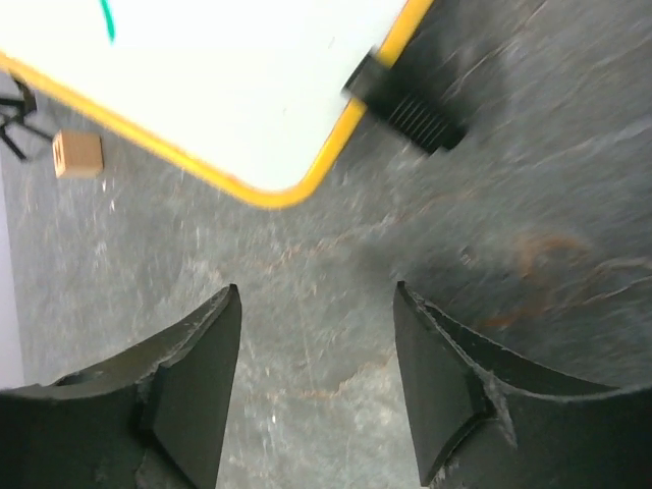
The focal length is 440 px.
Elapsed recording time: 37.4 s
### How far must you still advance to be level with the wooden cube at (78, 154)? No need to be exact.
about 20 cm

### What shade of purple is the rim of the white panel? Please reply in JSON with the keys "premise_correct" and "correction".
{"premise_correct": false, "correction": "The rim of the white panel is yellow-orange, not purple."}

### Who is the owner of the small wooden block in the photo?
The photo does not show who owns the small wooden block.

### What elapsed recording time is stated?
The stated elapsed recording time is 37.4 s.

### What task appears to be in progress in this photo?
Possibly tabletop object manipulation with a gripper

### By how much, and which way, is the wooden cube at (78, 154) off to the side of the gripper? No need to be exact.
left 19 cm

